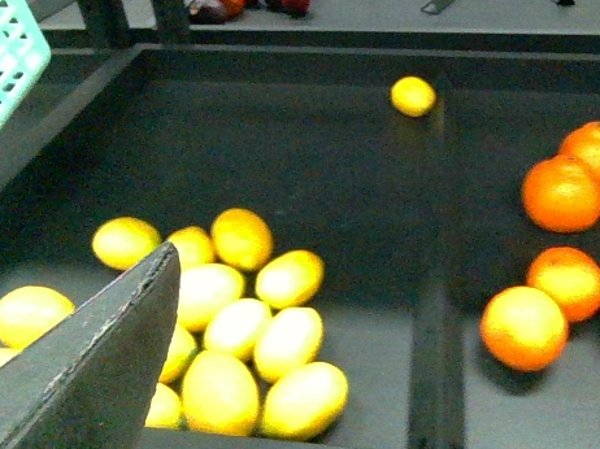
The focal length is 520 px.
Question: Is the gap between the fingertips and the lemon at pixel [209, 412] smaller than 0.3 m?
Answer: no

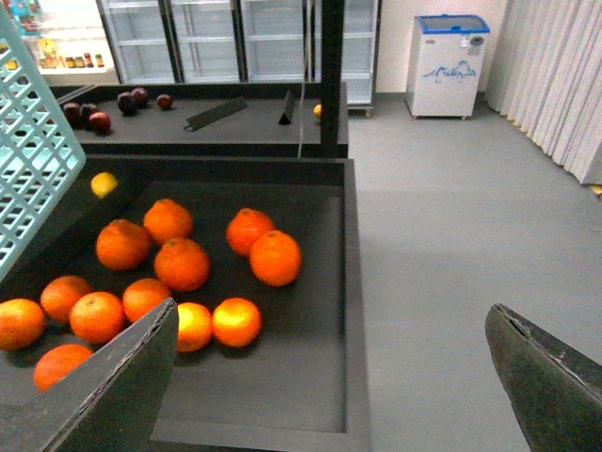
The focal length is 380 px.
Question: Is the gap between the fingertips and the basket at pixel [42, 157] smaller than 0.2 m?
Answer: no

